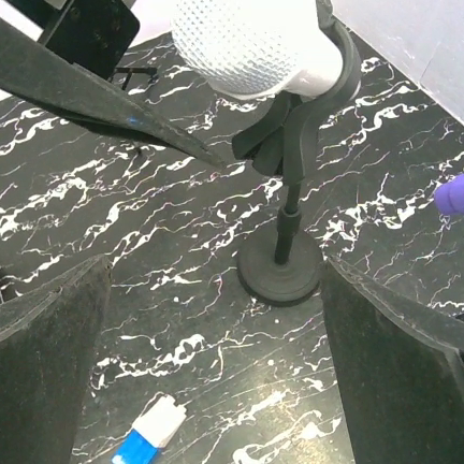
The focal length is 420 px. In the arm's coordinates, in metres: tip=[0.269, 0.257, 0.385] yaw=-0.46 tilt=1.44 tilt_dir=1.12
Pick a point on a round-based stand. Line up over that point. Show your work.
Round-based stand: pixel (283, 286)
Spot straight below the gripper: (233, 411)
Gap right in the picture ≈ 0.063 m
Gap up in the picture ≈ 0.137 m
Picture right, in the arm's axes = (cos(yaw), sin(yaw)) = (cos(-0.46), sin(-0.46)) = (0.896, -0.444)
Picture up, in the arm's axes = (-sin(yaw), cos(yaw)) = (0.444, 0.896)
Move = gap right × picture right + gap up × picture up = 0.063 × (0.896, -0.444) + 0.137 × (0.444, 0.896) = (0.117, 0.095) m
Goal = tip + move = (0.269, 0.257) + (0.117, 0.095) = (0.386, 0.352) m
Length of the move = √(0.117² + 0.095²) = 0.151 m
Lined up already (within 0.02 m)? 0.151 ≥ 0.02, so no
